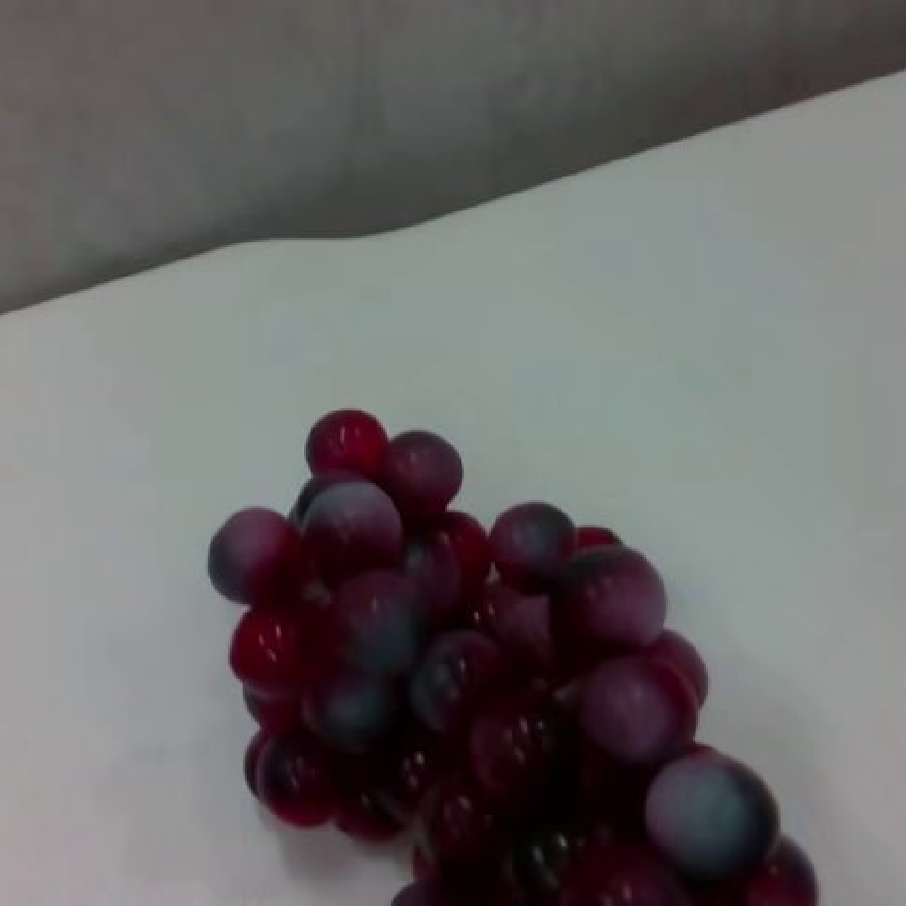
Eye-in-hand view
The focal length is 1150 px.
longest extent of the grape at column 467, row 689 (centimetres) = 1.8
the grape at column 467, row 689 breadth (centimetres) = 1.2
foreground pick, the table at column 70, row 569 vs the grape at column 467, row 689 = grape
